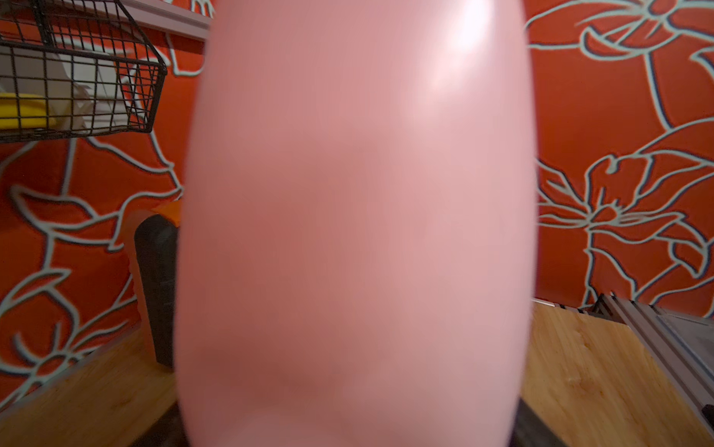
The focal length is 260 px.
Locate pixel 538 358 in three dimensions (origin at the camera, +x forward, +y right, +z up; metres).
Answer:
(0.367, 0.255, -0.177)

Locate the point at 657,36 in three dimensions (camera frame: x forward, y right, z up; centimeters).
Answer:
(36.4, 43.7, 25.4)

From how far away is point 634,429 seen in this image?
0.293 metres

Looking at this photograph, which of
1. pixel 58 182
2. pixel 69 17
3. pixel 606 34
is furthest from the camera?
pixel 606 34

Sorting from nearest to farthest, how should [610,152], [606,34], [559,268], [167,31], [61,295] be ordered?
[61,295]
[167,31]
[606,34]
[610,152]
[559,268]

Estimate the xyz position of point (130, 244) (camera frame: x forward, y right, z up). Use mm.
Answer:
(246, -215, -18)

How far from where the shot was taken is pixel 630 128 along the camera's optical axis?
0.411m

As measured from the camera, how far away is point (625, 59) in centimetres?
38.5

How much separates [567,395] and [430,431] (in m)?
0.396

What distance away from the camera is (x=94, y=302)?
1.154ft

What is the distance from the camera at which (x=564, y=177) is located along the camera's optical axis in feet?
1.529

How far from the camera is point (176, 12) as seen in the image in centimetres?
34.4

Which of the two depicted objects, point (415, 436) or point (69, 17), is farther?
point (69, 17)

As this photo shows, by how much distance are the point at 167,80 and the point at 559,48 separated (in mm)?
613

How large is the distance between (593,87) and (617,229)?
9.45 inches

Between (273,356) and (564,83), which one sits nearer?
(273,356)

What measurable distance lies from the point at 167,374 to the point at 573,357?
53.9cm

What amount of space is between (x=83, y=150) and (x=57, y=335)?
0.215 metres

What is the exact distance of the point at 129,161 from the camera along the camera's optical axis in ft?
1.181

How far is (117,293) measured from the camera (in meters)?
0.377

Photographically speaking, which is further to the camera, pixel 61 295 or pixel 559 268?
pixel 559 268

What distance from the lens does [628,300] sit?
0.497m

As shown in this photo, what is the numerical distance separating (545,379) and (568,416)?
0.137 feet
